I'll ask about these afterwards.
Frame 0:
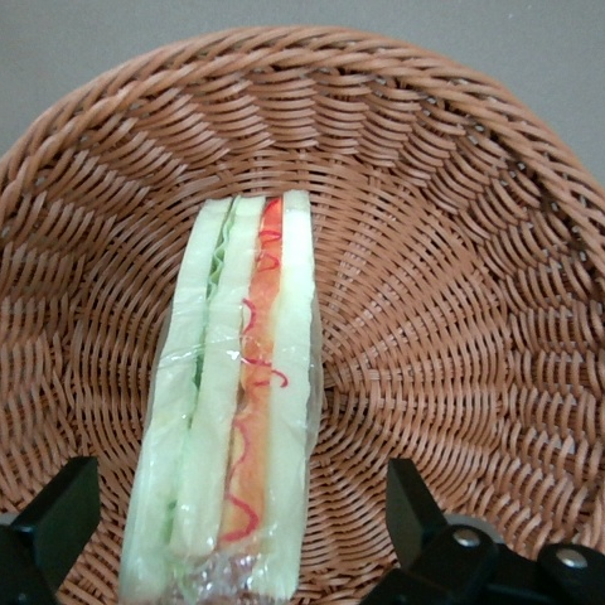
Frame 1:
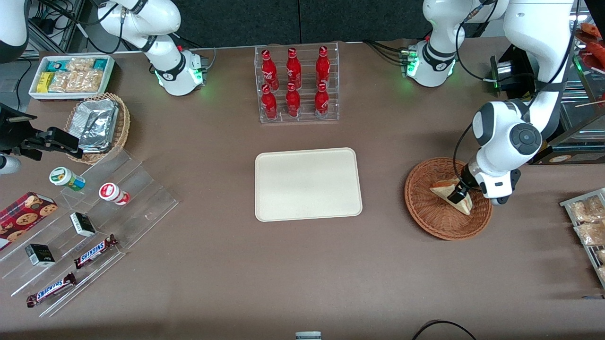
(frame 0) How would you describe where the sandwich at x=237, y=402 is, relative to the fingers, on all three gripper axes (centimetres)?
left: 0.1 centimetres, up: 2.7 centimetres, back: 1.4 centimetres
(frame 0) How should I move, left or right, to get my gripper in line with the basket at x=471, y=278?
right
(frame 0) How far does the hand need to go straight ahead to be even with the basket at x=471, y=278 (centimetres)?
about 7.2 centimetres
